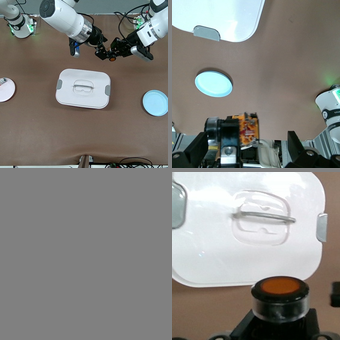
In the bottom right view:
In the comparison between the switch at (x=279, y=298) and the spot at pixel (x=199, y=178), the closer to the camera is the switch at (x=279, y=298).
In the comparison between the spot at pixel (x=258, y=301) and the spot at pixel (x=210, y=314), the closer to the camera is the spot at pixel (x=258, y=301).
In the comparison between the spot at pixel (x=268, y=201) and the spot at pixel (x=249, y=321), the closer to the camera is the spot at pixel (x=249, y=321).
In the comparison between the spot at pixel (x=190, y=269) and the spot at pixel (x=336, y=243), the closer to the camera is the spot at pixel (x=190, y=269).
